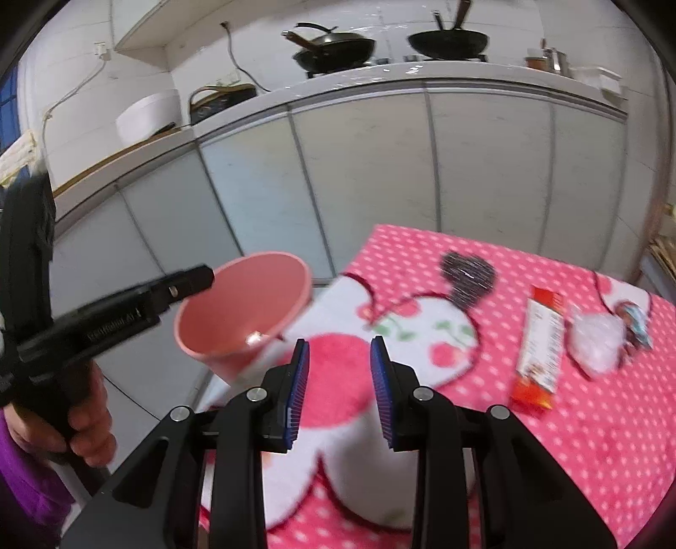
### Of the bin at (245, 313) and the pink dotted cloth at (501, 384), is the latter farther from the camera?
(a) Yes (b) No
(b)

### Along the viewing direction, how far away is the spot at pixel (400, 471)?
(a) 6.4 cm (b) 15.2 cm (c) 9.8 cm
(b)

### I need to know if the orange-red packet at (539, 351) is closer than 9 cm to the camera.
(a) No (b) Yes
(a)

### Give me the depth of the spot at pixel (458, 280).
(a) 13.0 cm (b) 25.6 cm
(b)

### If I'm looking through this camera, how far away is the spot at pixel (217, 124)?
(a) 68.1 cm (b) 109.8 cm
(a)

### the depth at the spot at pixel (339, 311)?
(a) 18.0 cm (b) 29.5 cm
(b)

